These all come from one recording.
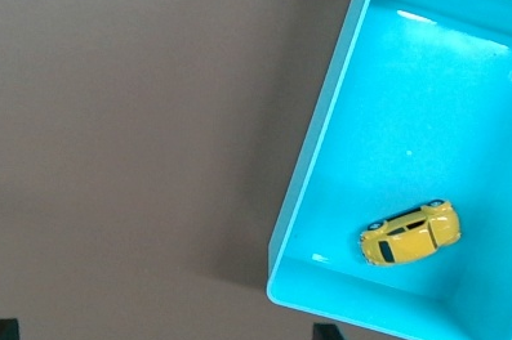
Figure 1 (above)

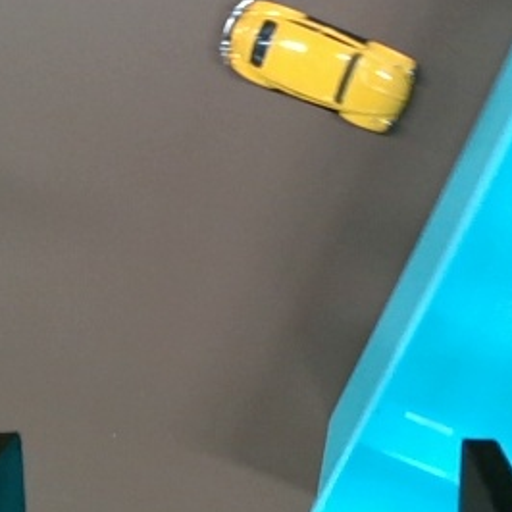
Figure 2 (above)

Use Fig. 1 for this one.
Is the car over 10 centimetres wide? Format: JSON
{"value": false}
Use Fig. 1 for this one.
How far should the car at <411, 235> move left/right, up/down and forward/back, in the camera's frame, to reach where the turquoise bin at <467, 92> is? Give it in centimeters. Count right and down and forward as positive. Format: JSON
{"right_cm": 6.3, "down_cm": -15.0, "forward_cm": 0.6}
